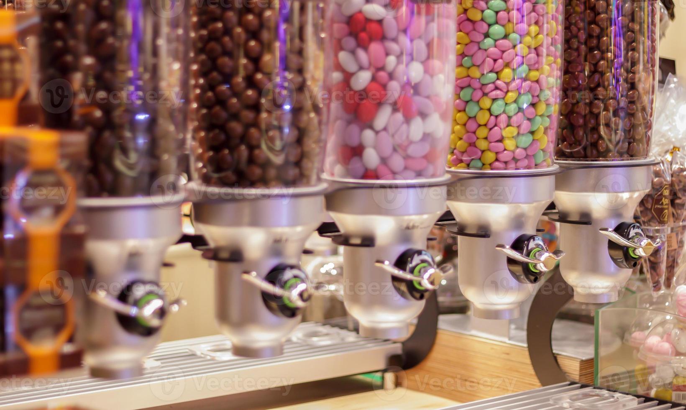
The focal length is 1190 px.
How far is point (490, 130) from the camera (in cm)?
147.1
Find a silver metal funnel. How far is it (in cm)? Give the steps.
Position in the image: (125, 280)
Endpoints: (114, 377), (136, 198)
Size in the image = sqrt((136 - 114)**2 + (377 - 198)**2) = 180 px
Physical size ~ 17.1 cm
Distance from the camera = focal length * physical size / size in the image = 1190 * 17.1 / 180 = 113.0 cm
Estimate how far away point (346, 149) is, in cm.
133.4
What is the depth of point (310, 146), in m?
1.24
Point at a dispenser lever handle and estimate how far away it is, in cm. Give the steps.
Position in the image: (423, 280)
Endpoints: (374, 264), (440, 281)
Size in the image = sqrt((440 - 374)**2 + (281 - 264)**2) = 68 px
Physical size ~ 7.5 cm
Distance from the camera = focal length * physical size / size in the image = 1190 * 7.5 / 68 = 131.2 cm
